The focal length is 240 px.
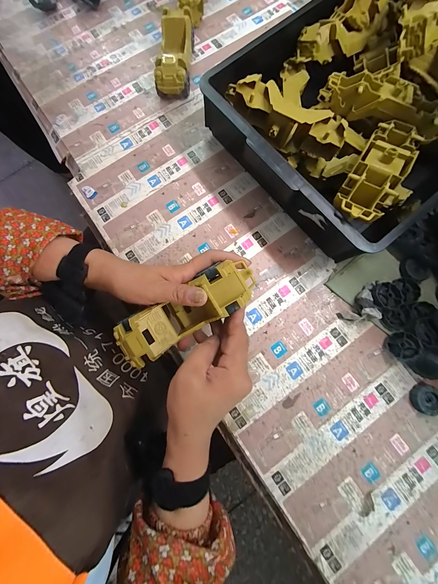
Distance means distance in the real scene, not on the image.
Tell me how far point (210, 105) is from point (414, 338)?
0.459 m

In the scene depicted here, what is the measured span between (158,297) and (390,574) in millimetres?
436

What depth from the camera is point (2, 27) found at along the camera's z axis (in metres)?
0.449

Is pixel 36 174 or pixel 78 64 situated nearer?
pixel 78 64

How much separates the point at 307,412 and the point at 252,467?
0.106 metres

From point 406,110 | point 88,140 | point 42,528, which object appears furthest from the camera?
point 88,140

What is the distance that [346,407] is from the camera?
1.264 ft

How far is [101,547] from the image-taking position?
20.1cm

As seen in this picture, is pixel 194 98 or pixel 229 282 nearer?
pixel 229 282

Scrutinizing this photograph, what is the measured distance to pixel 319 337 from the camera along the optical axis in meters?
0.393

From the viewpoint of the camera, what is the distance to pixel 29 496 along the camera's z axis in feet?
0.605

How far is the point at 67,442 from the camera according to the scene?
0.221m

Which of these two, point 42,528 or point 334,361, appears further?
point 334,361

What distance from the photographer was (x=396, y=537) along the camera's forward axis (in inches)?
14.34

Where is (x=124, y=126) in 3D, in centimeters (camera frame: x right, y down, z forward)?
(-18.2, -32.1, 41.0)

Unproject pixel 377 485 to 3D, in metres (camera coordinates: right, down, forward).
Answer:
(0.205, 0.246, 0.375)

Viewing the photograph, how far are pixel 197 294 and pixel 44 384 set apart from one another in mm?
173

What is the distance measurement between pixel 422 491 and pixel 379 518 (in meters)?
0.067

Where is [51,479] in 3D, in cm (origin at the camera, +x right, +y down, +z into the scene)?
(-13.1, 14.1, 19.8)

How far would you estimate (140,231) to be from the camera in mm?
391

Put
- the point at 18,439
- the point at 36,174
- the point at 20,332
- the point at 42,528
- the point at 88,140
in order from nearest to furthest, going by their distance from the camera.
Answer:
the point at 42,528, the point at 18,439, the point at 20,332, the point at 88,140, the point at 36,174

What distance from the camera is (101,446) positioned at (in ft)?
0.788

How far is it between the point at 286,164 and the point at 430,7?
0.252 meters
